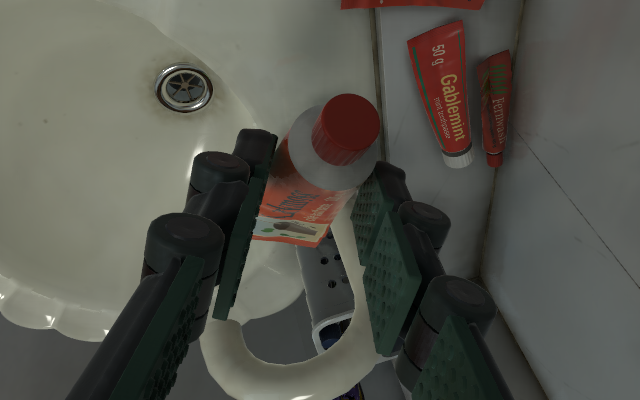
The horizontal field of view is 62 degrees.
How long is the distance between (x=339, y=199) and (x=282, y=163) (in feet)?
0.101

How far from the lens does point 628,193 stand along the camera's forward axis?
0.342 meters

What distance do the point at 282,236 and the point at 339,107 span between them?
0.522ft

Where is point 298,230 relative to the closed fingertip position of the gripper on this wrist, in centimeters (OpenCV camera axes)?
(-1.0, 1.5, 11.2)

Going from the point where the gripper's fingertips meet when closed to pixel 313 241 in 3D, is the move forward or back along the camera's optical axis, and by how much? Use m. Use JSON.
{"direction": "forward", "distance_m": 0.127}

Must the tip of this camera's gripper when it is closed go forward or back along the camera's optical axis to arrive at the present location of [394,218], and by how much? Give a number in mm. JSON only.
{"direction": "back", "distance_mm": 24}

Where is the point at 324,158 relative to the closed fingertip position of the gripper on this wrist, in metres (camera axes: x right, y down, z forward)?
(0.003, -0.013, -0.015)

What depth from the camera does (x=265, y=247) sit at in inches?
22.66

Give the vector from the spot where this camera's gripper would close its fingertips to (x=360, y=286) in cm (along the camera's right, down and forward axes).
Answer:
(3.0, 5.9, 19.9)

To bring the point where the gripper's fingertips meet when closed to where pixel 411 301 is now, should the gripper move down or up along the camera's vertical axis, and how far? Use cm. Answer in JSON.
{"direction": "down", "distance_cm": 2.3}

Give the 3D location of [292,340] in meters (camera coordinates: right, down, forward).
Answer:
(-0.057, 0.289, 1.088)

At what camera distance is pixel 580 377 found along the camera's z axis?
490 millimetres

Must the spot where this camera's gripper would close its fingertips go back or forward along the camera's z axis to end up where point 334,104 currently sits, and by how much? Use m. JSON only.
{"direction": "back", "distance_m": 0.024}

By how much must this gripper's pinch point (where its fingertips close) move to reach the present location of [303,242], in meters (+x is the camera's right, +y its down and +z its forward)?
(-0.008, 0.023, 0.132)

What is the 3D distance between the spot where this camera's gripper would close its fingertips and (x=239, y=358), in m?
0.221

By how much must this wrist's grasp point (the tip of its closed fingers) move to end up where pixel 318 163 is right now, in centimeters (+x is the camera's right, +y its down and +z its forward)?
(0.1, -1.2, -1.1)

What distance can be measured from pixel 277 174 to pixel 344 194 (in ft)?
0.078

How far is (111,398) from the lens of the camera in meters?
0.070

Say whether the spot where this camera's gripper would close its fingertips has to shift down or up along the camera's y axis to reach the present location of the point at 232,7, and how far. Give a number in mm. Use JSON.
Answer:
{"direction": "up", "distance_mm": 133}

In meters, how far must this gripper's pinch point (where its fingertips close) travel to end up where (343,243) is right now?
0.228
